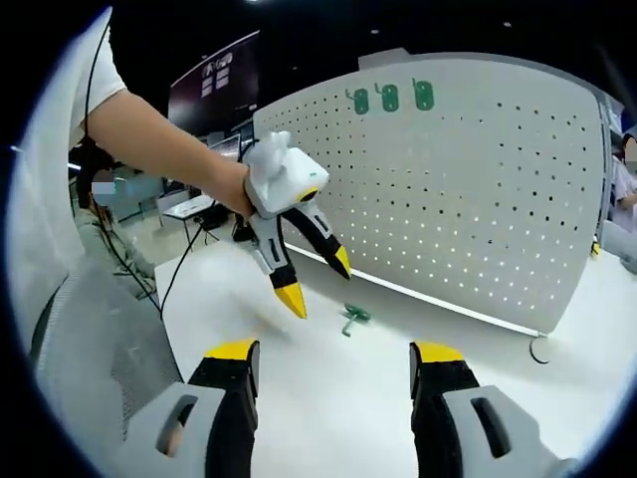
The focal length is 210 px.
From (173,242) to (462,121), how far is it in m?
3.42

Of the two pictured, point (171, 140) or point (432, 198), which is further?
point (432, 198)

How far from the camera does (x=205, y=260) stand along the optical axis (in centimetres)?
50.1

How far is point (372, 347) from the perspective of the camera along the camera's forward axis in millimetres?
248

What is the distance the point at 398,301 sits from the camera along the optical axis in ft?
1.08

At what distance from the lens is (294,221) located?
0.895 ft

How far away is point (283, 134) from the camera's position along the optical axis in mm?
184

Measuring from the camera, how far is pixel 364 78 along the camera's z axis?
24.9 centimetres

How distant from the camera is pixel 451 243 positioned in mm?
263

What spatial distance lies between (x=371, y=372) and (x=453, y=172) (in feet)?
0.88

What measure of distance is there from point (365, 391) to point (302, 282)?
9.65 inches

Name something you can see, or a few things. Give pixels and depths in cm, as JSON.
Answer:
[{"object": "white pegboard", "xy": [478, 189], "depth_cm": 21.3}]

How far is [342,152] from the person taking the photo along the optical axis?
33.3 centimetres

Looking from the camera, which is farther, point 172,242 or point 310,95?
point 172,242

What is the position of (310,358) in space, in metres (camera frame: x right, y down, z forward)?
(-0.025, 0.142, 0.237)

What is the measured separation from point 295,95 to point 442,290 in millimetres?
459

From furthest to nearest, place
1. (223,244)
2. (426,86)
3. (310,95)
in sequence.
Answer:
(223,244)
(310,95)
(426,86)

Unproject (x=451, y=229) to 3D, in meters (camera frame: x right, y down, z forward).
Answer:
(0.168, -0.022, 0.257)
